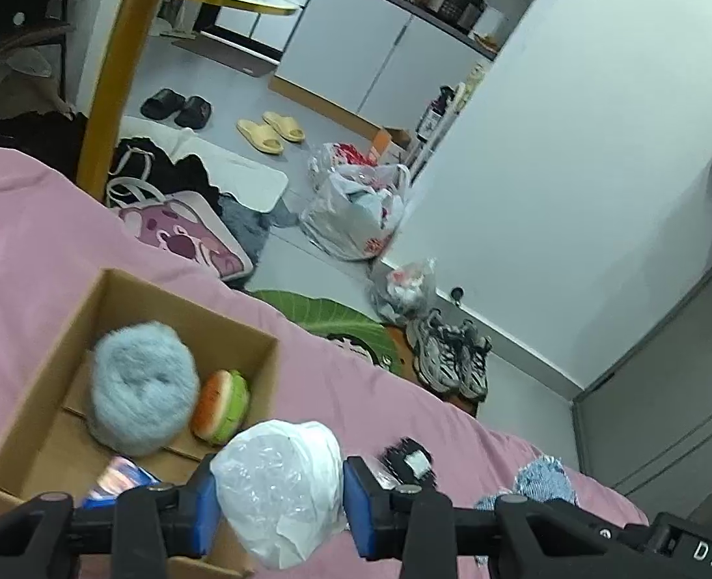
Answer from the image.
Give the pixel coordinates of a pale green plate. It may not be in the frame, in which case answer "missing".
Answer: missing
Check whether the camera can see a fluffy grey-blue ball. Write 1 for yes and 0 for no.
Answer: 1
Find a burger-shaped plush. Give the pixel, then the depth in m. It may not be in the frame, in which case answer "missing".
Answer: (222, 406), 0.34 m
